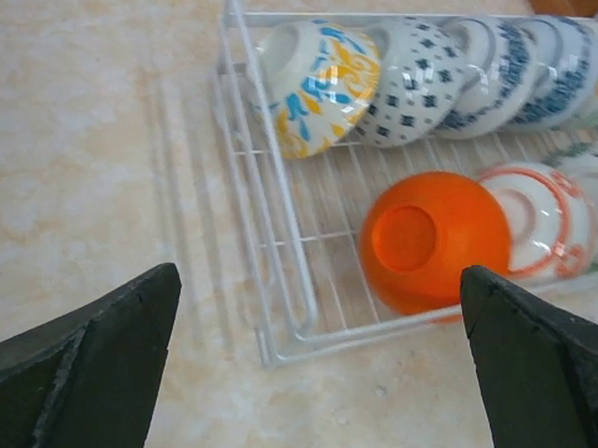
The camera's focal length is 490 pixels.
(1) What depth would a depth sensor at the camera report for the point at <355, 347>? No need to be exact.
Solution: Roughly 16 inches
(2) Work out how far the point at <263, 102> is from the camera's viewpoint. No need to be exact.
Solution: Roughly 12 inches
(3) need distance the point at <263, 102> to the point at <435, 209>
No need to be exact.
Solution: Roughly 5 inches
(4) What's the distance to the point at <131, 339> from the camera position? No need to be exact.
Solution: Roughly 5 inches
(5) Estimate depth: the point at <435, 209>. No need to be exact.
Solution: Roughly 12 inches
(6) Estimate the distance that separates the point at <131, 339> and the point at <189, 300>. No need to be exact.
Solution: Roughly 11 inches
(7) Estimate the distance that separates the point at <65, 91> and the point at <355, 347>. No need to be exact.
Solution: Roughly 13 inches
